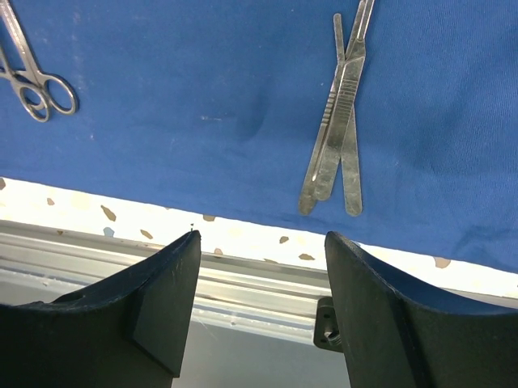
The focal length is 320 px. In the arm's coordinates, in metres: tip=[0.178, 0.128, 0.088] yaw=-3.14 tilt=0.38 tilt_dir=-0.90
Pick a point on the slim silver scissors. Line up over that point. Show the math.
Slim silver scissors: pixel (33, 74)
Where the gripper would land: (291, 165)
Error right in the image ≈ -0.175 m
Error up in the image ≈ 0.051 m
Image right, in the arm's axes = (cos(yaw), sin(yaw)) = (cos(-3.14), sin(-3.14)) = (-1.000, -0.002)
Image up, in the arm's axes = (-sin(yaw), cos(yaw)) = (0.002, -1.000)
Move = error right * image right + error up * image up = -0.175 * (-1.000, -0.002) + 0.051 * (0.002, -1.000) = (0.175, -0.051) m
Target = tip + move = (0.178, 0.128) + (0.175, -0.051) = (0.353, 0.077) m
Distance to move = sqrt(0.175^2 + (-0.051)^2) = 0.182 m
Lined up already (within 0.02 m)? 0.182 >= 0.02, so no
